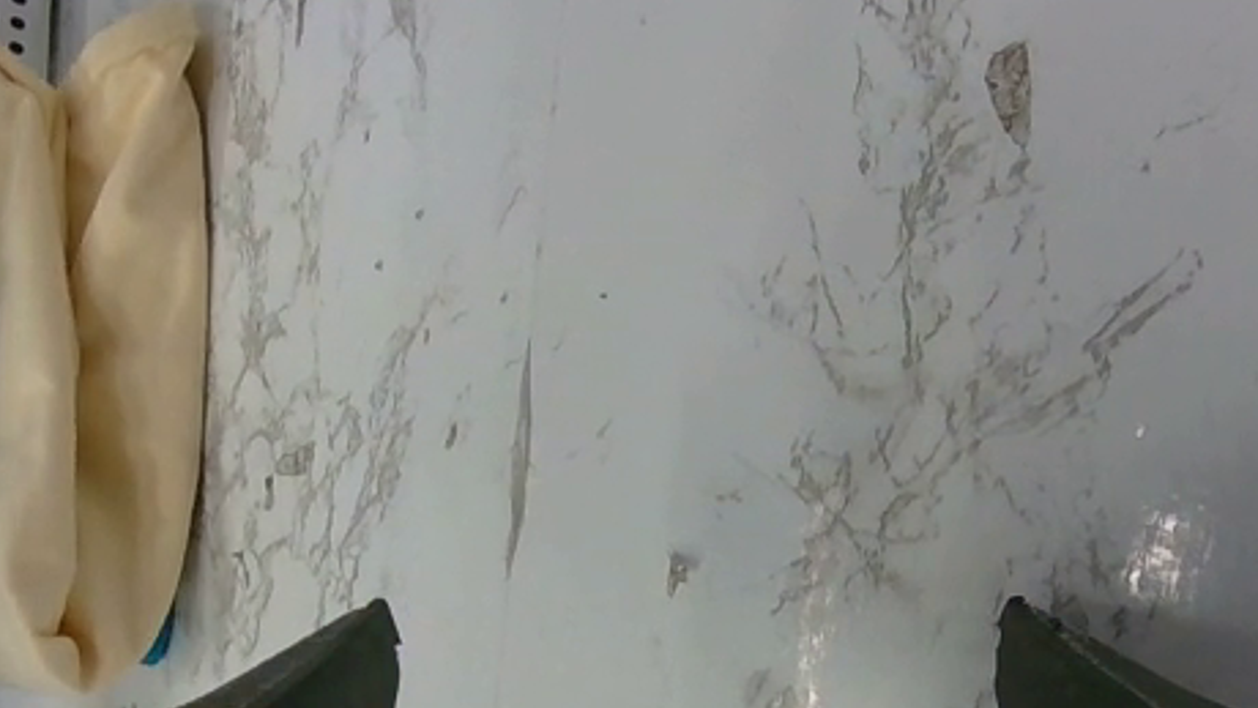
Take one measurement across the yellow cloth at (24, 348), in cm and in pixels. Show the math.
True size ≈ 21.0 cm
Opposite edges: (24, 69), (24, 687)
Size in pixels = 687 - 69 = 618 px
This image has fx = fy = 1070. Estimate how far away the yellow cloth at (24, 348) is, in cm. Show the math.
Distance from the camera = focal length × true size / size in pixels = 1070 × 21.0 / 618 = 36.4 cm
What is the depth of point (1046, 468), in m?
0.15
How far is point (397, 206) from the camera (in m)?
0.28
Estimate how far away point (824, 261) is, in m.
0.18
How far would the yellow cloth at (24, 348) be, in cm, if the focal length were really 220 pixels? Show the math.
Distance from the camera = focal length × true size / size in pixels = 220 × 21.0 / 618 = 7.5 cm
